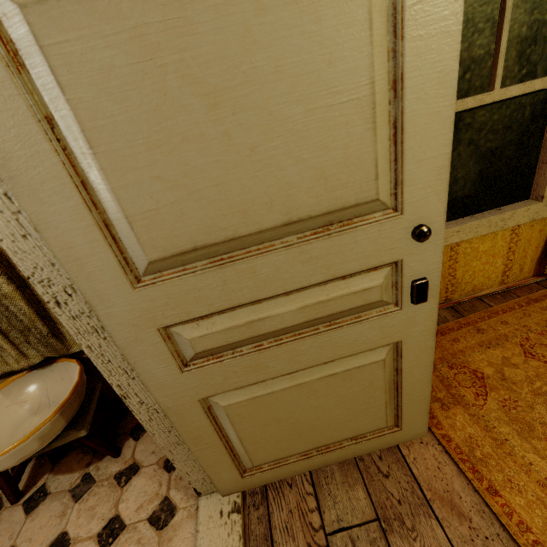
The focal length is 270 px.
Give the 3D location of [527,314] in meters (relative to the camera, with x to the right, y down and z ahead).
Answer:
(1.83, 0.30, 1.96)

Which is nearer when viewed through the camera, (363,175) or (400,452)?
(363,175)

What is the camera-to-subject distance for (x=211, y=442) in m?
1.18

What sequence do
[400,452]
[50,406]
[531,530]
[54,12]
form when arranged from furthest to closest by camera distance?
[50,406]
[400,452]
[531,530]
[54,12]

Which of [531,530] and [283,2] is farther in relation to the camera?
[531,530]

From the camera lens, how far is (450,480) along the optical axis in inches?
50.4

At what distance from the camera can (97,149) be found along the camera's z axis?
63 cm

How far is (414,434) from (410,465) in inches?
5.6

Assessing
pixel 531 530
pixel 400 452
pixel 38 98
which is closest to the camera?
pixel 38 98

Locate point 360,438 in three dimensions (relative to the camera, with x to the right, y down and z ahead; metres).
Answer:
(0.44, 0.83, 1.38)

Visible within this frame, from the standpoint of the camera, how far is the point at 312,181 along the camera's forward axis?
738 mm

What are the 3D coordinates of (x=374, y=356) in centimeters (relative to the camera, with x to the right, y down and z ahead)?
(41, 34, 111)

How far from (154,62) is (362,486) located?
1804 mm

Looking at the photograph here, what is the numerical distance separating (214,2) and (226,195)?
0.38 metres

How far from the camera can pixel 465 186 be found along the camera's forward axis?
1.86 m

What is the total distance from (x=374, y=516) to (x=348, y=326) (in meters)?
0.95

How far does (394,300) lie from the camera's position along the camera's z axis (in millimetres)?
1005

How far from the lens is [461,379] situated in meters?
1.66

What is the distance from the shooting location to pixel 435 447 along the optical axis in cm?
141

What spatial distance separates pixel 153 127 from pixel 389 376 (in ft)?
4.04

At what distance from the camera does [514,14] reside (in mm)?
1447

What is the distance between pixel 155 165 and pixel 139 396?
2.79 feet

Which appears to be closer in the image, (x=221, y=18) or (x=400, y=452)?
(x=221, y=18)
